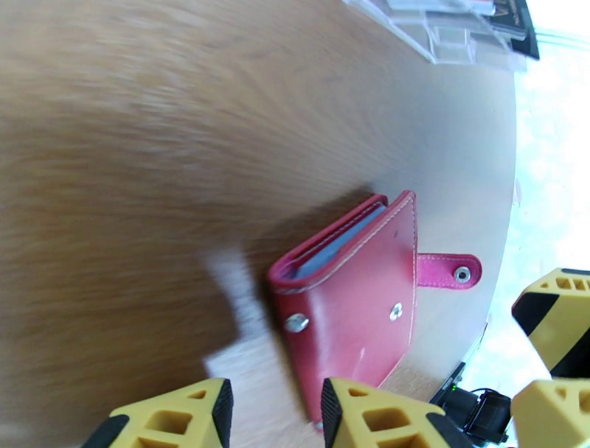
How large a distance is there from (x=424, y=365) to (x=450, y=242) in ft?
0.416

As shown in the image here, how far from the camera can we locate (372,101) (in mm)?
115

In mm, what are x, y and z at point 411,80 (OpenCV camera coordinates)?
(66, -77, 133)

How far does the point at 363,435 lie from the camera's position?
0.056m

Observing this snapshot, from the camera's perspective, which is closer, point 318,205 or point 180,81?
point 180,81

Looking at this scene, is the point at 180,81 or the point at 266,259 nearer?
the point at 180,81

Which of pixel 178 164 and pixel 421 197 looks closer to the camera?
pixel 178 164

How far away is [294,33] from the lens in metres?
0.084

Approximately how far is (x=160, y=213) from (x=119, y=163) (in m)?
0.016

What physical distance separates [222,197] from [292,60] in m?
0.048

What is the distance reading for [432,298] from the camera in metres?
0.211

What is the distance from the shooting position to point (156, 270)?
0.074 m

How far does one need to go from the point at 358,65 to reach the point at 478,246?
278 mm

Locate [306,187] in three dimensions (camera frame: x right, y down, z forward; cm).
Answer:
(0.8, -1.5, 10.1)

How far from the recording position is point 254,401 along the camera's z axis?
108 mm

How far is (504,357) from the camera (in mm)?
560

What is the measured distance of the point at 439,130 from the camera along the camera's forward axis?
0.164 m

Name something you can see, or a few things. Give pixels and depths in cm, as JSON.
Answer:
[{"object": "card holder", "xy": [354, 295], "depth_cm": 11.0}]
